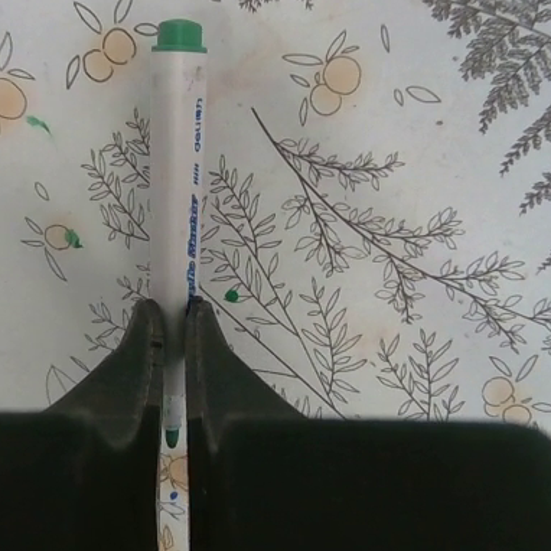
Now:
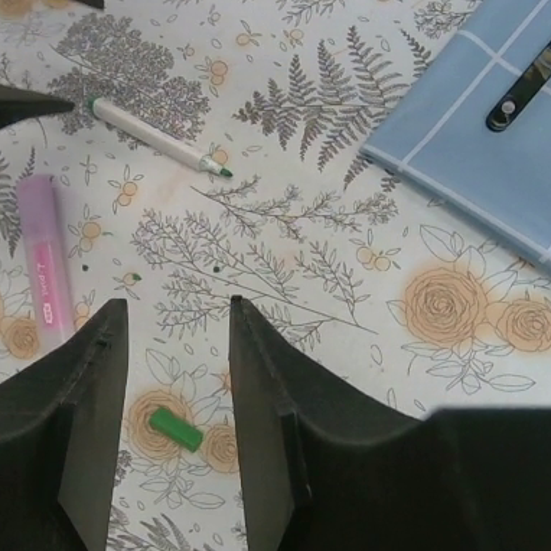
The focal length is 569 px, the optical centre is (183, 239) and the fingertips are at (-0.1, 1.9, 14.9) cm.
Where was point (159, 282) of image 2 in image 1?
[115, 269]
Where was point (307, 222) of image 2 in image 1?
[439, 294]
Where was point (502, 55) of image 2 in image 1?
out of view
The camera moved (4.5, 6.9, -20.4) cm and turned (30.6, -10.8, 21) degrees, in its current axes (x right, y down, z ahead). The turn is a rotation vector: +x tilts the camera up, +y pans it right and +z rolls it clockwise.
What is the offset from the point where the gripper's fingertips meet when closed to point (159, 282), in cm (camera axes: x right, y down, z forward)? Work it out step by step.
In image 1: (115, 269)
Lens distortion: small
With the camera's turn undone = (115, 269) rotated by (-30.6, 10.8, -21) degrees = (303, 617)
Disparity in y = 617 - 282 = 335 px
Pixels from centre = 617 - 239 = 378 px
Depth = (focal length * move down - pixels from centre * move ahead) / disparity = (569 * 6.9 - 378 * (-20.4)) / 335 = (3926.1 - (-7711.2)) / 335 = 11637.3 / 335 = 34.7 cm
Right of the camera = (x - centre x) * depth / focal length = (159 - 183) * 34.7 / 569 = -1.5 cm
Down from the camera = (y - centre y) * depth / focal length = (282 - 239) * 34.7 / 569 = 2.6 cm
From the fingertips = (right, down, depth) - fingertips = (-1.5, 2.6, 34.7) - (-0.1, 1.9, 14.9) = (-1.4, 0.7, 19.8) cm
Would the fingertips close on that exact spot? no
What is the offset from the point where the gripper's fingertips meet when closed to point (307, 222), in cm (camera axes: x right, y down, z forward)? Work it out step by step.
In image 1: (439, 294)
Lens distortion: small
With the camera's turn undone = (439, 294) rotated by (-30.6, 10.8, -21) degrees = (716, 512)
Disparity in x = 716 - 307 = 409 px
Pixels from centre = 716 - 183 = 533 px
Depth = (focal length * move right - pixels from centre * move ahead) / disparity = (569 * 4.5 - 533 * (-20.4)) / 409 = (2560.5 - (-10873.2)) / 409 = 13433.7 / 409 = 32.8 cm
Right of the camera = (x - centre x) * depth / focal length = (307 - 183) * 32.8 / 569 = 7.1 cm
Down from the camera = (y - centre y) * depth / focal length = (222 - 239) * 32.8 / 569 = -1.0 cm
From the fingertips = (right, down, depth) - fingertips = (7.1, -1.0, 32.8) - (-0.1, 1.9, 14.9) = (7.2, -2.9, 17.9) cm
Would the fingertips close on that exact spot? no
